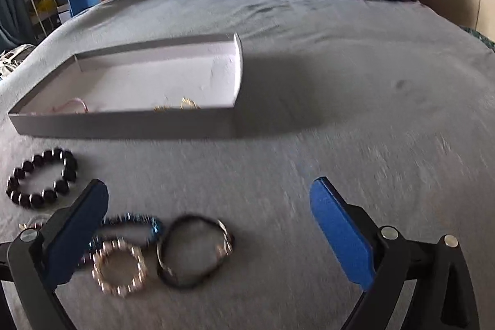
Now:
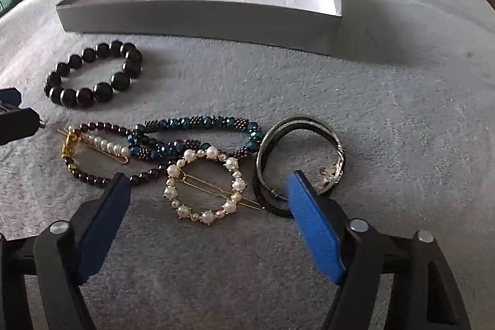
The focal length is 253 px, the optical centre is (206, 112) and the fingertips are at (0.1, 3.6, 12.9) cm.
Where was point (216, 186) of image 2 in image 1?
[128, 269]
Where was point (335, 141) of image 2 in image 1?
[222, 229]
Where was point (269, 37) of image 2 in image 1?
[176, 133]
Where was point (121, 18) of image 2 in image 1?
[61, 126]
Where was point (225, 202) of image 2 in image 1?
[133, 282]
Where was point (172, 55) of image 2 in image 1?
[100, 159]
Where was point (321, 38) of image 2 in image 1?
[220, 126]
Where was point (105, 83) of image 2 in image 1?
[49, 190]
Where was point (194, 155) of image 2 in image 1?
[110, 247]
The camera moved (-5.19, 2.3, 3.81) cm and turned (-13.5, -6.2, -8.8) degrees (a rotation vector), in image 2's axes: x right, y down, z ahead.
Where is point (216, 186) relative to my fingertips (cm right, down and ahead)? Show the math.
In image 1: (128, 269)
Lens distortion: too large to triangulate
Depth by eye ≈ 12.3 cm
Right of the camera = (x − centre x) × depth ÷ focal length = (216 − 206) × 12.3 ÷ 253 = 0.5 cm
Down from the camera = (y − centre y) × depth ÷ focal length = (186 − 112) × 12.3 ÷ 253 = 3.6 cm
From the fingertips = (right, down, depth) − fingertips = (0.5, 3.6, 12.3) − (0.1, 3.6, 12.9) = (0.4, 0.0, -0.6) cm
Between the fingers? yes
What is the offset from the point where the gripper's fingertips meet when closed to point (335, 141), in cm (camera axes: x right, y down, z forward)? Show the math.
In image 1: (222, 229)
Lens distortion: too large to triangulate
Depth by eye ≈ 12.9 cm
Right of the camera ≈ 7.3 cm
Down from the camera ≈ 1.6 cm
From the fingertips = (right, down, depth) − fingertips = (7.3, 1.6, 12.9) − (0.1, 3.6, 12.9) = (7.2, -2.0, 0.0) cm
Between the fingers? no
